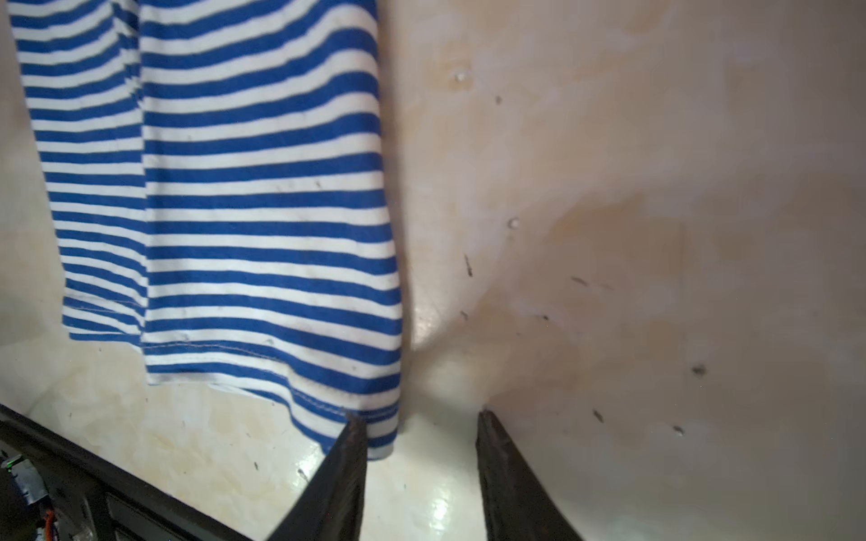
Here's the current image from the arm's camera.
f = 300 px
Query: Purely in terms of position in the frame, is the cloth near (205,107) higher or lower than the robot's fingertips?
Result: Higher
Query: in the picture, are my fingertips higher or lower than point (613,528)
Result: Higher
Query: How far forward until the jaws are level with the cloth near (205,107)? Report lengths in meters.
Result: 0.054
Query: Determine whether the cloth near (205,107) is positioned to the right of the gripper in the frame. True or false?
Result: False
